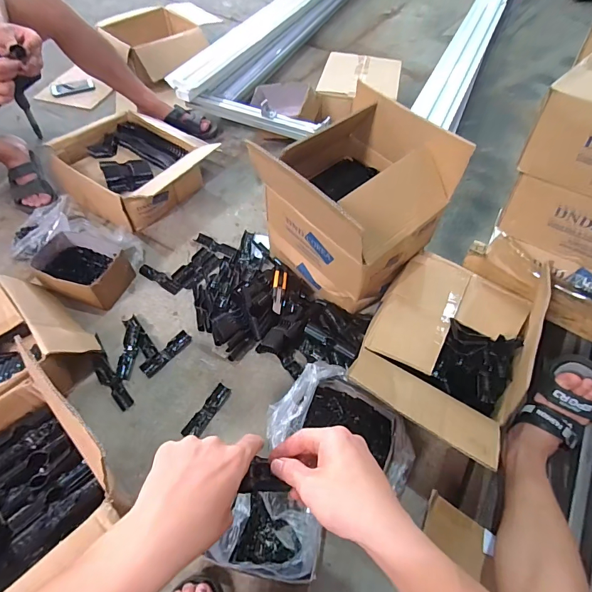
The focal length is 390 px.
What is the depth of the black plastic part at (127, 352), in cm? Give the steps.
Edges: (133, 315), (124, 380)
Real size parallel to the image plane ≈ 15.3 cm
Size in pixels = √((133 - 124)² + (380 - 315)²) = 66 px
Depth = focal length · real size / size in pixels = 390 · 15.3 / 66 = 90.4 cm
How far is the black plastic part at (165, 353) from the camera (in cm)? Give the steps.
Edges: (143, 373), (188, 334)
Real size parallel to the image plane ≈ 13.7 cm
Size in pixels = √((188 - 143)² + (373 - 334)²) = 60 px
Depth = focal length · real size / size in pixels = 390 · 13.7 / 60 = 89.0 cm
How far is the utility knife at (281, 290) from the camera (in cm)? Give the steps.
Edges: (281, 264), (275, 313)
Real size parallel to the image plane ≈ 12.5 cm
Size in pixels = √((281 - 275)² + (313 - 264)²) = 49 px
Depth = focal length · real size / size in pixels = 390 · 12.5 / 49 = 99.5 cm
